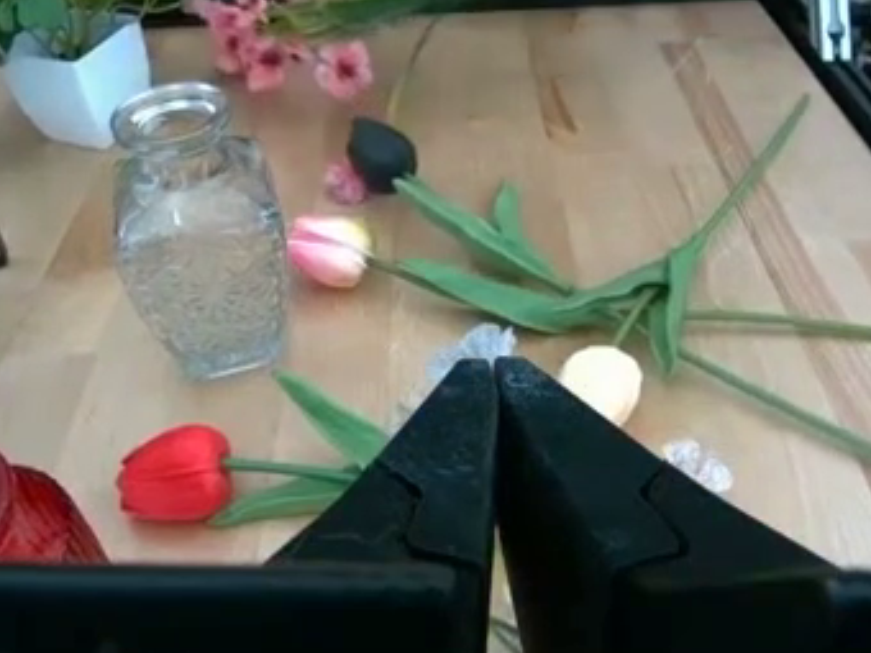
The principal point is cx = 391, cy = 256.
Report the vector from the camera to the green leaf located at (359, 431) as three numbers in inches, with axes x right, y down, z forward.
(-0.5, 2.7, 12.9)
